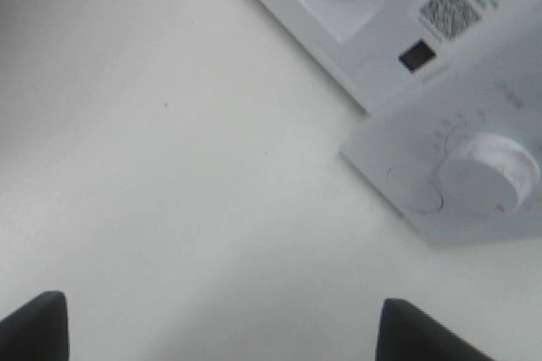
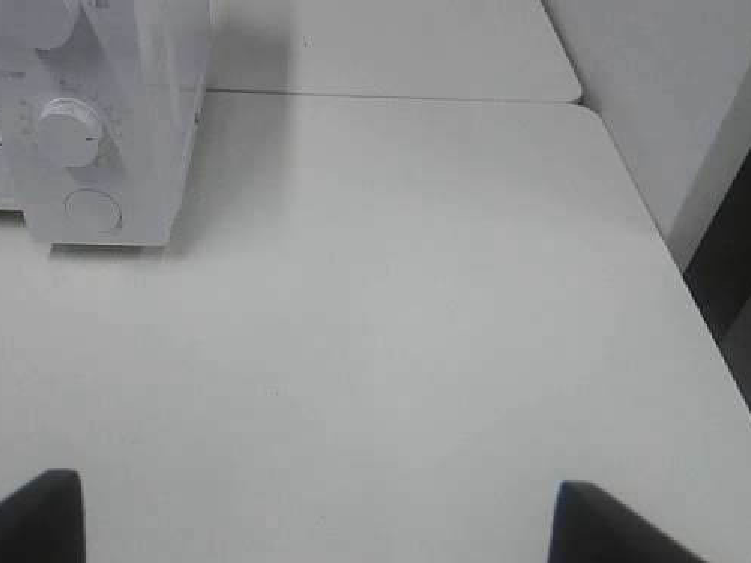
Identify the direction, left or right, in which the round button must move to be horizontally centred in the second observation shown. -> Right.
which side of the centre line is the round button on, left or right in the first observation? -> Right.
